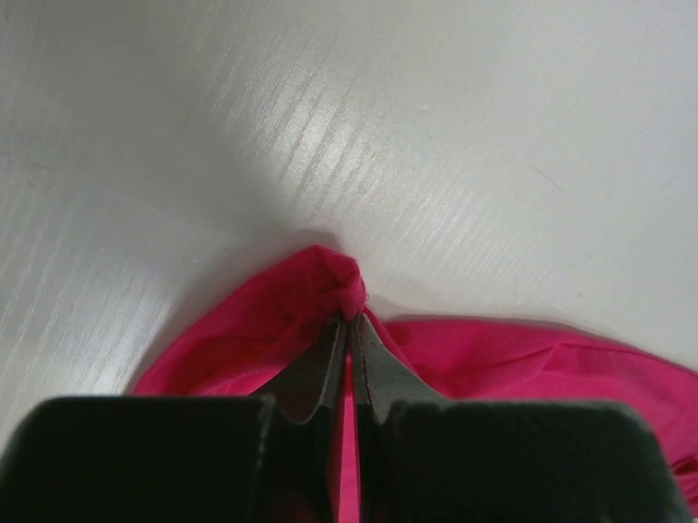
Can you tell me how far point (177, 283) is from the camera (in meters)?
0.13

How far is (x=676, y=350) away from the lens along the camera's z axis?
0.861 feet

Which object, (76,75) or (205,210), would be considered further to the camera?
(205,210)

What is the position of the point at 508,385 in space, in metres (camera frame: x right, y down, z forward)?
(0.079, 0.056, 0.199)

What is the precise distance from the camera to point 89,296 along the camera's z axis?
127 mm

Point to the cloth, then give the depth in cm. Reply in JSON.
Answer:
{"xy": [316, 299], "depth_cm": 14.7}

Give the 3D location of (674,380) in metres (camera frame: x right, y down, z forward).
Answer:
(0.206, 0.070, 0.257)

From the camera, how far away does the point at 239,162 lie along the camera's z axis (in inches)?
4.71

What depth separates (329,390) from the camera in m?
0.08

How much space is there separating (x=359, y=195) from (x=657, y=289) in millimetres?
181

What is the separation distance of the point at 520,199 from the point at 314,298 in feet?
0.28

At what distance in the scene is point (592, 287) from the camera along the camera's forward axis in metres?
0.20

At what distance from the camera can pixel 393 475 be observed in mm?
31

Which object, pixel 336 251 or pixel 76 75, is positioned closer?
pixel 76 75

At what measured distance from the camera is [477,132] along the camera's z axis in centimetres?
13.7

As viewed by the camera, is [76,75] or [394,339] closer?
[76,75]

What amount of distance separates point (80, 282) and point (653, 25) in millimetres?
193
